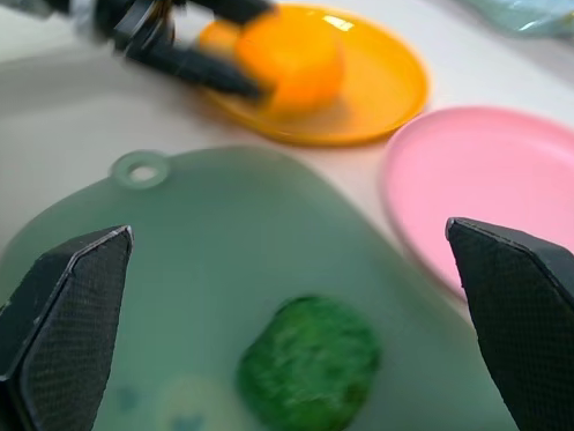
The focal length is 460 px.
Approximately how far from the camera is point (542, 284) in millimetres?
73

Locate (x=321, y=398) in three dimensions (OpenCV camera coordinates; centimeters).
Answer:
(1.3, 7.0, 17.8)

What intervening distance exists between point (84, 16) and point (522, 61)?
41.7cm

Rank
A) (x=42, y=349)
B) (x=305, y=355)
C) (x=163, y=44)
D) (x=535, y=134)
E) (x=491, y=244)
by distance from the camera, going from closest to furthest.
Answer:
(x=42, y=349)
(x=491, y=244)
(x=305, y=355)
(x=163, y=44)
(x=535, y=134)

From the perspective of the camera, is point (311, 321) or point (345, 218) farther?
point (345, 218)

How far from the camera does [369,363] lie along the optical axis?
0.626 feet

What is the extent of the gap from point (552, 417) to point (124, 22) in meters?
0.26

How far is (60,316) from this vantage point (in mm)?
63

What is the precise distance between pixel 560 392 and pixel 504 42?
1.672 feet

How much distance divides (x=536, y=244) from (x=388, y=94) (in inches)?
12.71

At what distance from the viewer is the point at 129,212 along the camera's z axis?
0.27 metres

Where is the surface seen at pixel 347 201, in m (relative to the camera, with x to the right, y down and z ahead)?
(0.039, -0.009, 0.305)

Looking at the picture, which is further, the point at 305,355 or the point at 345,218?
the point at 345,218

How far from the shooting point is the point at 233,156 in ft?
1.04

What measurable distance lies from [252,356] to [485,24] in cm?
48.5

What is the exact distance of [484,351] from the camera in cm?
9.1

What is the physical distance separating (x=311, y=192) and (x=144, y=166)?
0.371 feet

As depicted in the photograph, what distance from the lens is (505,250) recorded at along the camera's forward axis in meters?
0.08

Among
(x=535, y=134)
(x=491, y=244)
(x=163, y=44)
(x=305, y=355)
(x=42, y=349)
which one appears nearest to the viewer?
(x=42, y=349)

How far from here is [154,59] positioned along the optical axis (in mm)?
255

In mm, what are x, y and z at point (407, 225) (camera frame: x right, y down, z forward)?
(75, 6, 295)

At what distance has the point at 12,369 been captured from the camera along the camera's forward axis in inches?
2.10
